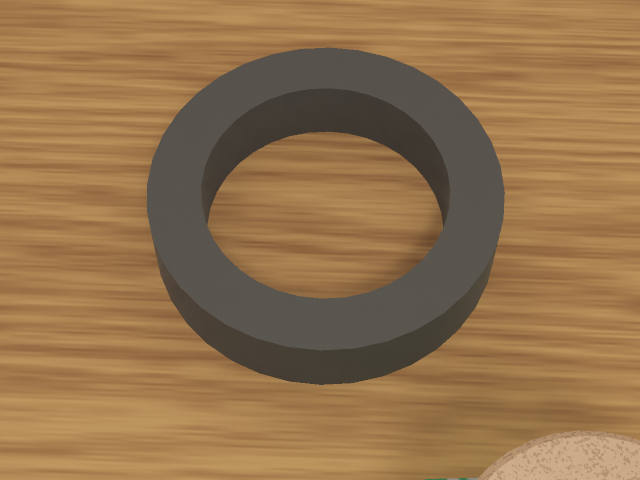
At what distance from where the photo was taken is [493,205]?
1.263 ft

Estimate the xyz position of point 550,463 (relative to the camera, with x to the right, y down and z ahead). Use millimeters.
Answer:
(48, 47, 266)

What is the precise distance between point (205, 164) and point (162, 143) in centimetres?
1.6

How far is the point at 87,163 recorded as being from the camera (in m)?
0.422

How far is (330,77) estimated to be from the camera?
41.0cm

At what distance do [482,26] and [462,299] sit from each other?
0.406 ft

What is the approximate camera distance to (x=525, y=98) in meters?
0.435

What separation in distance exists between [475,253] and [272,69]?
0.092 metres

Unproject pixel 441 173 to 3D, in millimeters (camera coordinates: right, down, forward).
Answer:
(38, -21, 400)

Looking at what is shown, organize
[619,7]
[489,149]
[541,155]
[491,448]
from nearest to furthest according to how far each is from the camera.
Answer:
[491,448] → [489,149] → [541,155] → [619,7]

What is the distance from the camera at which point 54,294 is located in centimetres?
39.7

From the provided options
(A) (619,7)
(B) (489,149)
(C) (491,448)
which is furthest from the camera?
(A) (619,7)

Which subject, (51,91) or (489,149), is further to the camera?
(51,91)

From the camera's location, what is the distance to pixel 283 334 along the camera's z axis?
0.363 meters

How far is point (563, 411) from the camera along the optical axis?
37.7 cm

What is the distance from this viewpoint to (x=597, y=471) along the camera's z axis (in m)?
0.265

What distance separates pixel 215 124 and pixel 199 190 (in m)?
0.025

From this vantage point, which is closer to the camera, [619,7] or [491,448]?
[491,448]

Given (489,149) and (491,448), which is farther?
(489,149)

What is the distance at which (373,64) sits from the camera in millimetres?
412

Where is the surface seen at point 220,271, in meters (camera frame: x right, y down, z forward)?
(-0.029, 0.009, 0.373)

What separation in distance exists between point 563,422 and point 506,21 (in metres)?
0.152
